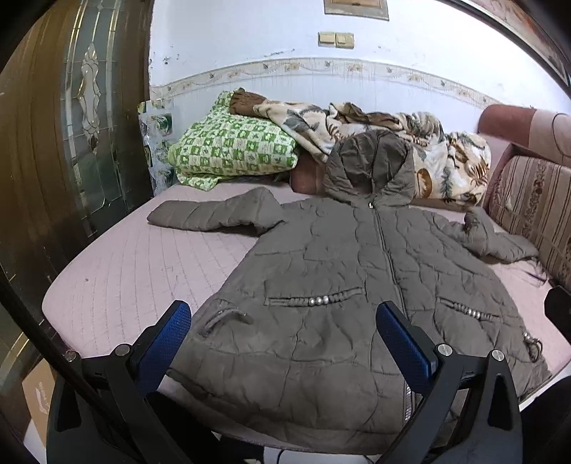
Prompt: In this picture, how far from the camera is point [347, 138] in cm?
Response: 57.3

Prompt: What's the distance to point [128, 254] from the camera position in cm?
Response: 41.5

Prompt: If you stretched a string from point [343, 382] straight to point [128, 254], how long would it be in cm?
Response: 49.4

